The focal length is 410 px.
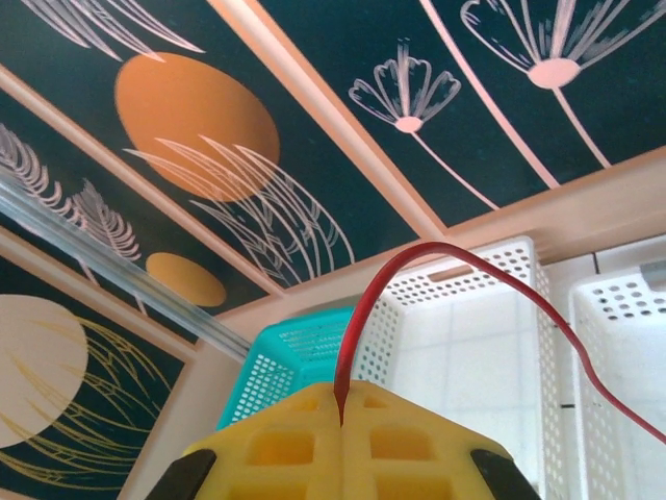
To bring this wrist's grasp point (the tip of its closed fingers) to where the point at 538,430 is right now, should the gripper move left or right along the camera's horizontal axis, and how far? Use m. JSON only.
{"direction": "right", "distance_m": 0.180}

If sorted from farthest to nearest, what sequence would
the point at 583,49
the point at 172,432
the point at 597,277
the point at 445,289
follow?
the point at 172,432, the point at 445,289, the point at 597,277, the point at 583,49

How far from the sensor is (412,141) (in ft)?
1.58

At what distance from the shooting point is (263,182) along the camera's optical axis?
1.940ft

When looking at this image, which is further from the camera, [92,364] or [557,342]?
[92,364]

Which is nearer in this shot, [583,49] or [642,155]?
[583,49]

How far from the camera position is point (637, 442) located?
1.228 feet

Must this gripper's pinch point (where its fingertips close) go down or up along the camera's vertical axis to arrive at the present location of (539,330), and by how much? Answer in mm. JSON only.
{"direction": "down", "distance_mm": 46}

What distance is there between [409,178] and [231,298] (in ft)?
1.64

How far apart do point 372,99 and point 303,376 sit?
1.696 feet

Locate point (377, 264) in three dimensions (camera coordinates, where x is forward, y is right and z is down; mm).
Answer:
(669, 72, 16)

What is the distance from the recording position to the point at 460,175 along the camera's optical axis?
0.50 m

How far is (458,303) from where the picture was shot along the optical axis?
621 mm

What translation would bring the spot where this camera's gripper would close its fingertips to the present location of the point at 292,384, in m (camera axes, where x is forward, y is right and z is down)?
(0.673, -0.076, 0.209)

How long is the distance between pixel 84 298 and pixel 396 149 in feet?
2.22

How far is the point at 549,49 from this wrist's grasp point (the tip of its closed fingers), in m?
0.41

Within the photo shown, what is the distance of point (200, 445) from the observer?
66 millimetres

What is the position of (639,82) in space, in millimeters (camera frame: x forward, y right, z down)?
(380, 286, -160)

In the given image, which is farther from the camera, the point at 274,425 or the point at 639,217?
the point at 639,217

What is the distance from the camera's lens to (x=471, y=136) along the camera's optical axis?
0.46m

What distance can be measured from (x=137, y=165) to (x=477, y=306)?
0.55 metres

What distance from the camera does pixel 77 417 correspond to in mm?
736

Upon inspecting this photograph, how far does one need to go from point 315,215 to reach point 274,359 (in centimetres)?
30.6

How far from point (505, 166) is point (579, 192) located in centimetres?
9.3

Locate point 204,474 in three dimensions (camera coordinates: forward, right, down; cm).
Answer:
(5.8, -1.8, 3.1)

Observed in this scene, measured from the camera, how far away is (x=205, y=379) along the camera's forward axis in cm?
93.1

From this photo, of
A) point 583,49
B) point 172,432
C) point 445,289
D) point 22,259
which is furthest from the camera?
point 172,432
